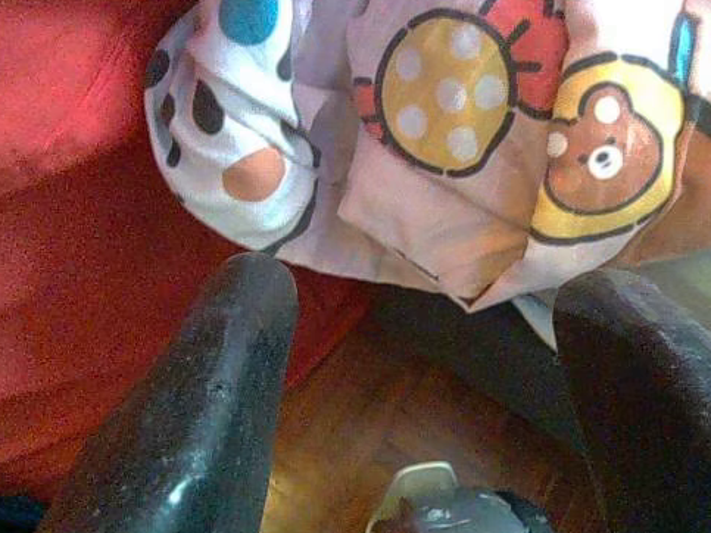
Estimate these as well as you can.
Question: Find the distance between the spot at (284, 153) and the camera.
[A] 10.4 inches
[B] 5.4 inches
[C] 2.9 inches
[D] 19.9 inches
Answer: A

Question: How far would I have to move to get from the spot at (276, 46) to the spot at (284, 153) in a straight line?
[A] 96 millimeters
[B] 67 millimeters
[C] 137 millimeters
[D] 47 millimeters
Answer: D

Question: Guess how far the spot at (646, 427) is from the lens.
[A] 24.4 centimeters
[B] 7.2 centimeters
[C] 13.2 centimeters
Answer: B

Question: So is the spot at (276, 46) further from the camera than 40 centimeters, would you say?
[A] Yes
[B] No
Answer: B

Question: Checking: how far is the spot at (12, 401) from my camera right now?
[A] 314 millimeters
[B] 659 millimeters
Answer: A

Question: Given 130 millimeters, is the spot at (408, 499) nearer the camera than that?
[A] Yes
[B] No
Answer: B

